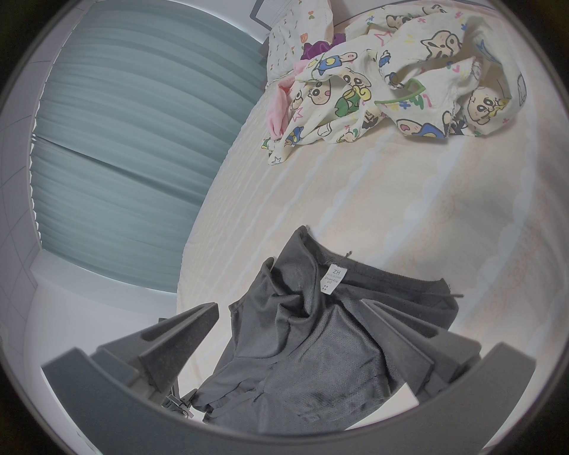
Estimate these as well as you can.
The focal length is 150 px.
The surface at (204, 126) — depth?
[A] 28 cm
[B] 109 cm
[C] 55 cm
[B]
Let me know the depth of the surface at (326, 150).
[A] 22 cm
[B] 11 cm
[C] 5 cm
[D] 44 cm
[A]
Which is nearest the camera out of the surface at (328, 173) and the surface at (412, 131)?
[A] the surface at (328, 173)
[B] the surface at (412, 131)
[B]
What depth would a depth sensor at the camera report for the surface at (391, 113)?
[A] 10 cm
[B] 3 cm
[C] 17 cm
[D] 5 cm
[A]
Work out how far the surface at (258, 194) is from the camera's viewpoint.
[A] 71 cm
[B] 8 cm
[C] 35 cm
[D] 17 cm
[C]
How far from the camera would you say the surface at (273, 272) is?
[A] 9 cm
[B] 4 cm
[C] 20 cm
[C]
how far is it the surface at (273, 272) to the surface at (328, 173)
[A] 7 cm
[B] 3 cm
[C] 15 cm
[C]
